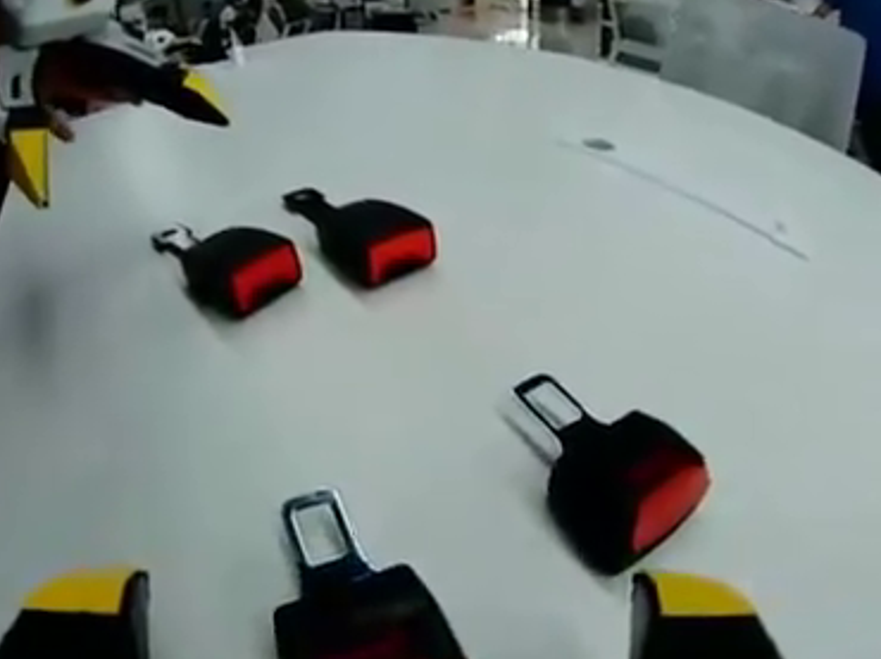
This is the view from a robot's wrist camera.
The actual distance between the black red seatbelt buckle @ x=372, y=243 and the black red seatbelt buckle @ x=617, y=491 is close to 17.9 cm.
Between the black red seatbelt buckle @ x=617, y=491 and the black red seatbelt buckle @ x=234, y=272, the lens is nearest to the black red seatbelt buckle @ x=617, y=491.
